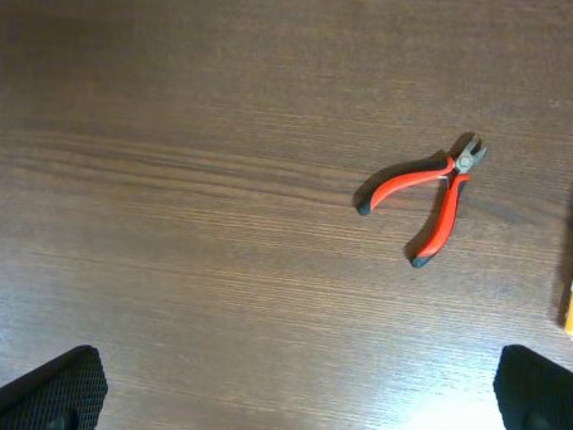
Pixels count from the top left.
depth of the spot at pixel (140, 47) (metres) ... 0.349
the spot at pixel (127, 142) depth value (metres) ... 0.350
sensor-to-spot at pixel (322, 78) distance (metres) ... 0.336
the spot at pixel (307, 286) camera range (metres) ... 0.337
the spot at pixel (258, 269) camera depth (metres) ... 0.341
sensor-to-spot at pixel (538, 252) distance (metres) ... 0.321
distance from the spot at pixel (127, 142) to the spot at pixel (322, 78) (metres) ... 0.173
